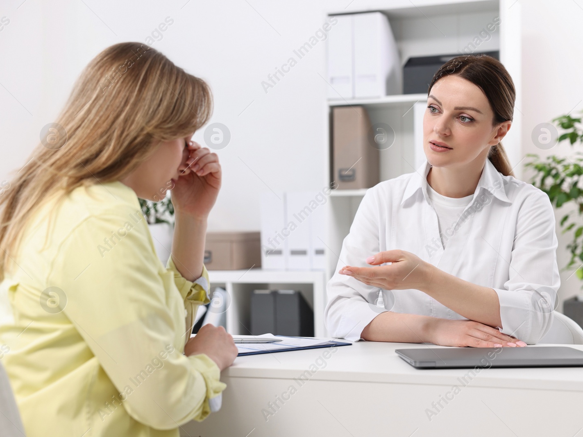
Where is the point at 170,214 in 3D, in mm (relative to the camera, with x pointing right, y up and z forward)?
(-661, 20, 3024)

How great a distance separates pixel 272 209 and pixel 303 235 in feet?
0.65

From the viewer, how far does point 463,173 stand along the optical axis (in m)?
1.45

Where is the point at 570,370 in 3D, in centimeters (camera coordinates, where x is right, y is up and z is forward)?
(43, -23, 84)

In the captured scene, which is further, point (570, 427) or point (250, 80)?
point (250, 80)

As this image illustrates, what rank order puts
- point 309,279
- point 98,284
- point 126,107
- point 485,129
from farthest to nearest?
point 309,279
point 485,129
point 126,107
point 98,284

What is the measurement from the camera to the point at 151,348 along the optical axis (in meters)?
0.72

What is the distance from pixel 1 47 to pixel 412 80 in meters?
2.29

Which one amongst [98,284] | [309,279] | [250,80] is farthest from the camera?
[250,80]

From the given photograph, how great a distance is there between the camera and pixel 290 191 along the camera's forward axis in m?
3.05

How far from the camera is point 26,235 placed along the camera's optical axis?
784 millimetres

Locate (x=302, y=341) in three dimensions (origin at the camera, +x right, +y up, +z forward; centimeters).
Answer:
(2, -25, 113)

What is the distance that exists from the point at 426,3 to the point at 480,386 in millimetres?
2104

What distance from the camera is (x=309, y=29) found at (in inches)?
118

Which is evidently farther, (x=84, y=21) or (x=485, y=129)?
(x=84, y=21)

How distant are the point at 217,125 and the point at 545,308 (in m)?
2.30

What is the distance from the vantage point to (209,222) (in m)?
3.15

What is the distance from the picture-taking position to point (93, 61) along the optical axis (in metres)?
0.89

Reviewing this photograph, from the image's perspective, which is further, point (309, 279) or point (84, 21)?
point (84, 21)

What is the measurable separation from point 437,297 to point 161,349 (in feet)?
2.09

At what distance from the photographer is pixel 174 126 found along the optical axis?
0.87m

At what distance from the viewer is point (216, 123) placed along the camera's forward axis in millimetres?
3153

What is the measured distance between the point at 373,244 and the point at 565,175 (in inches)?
51.7
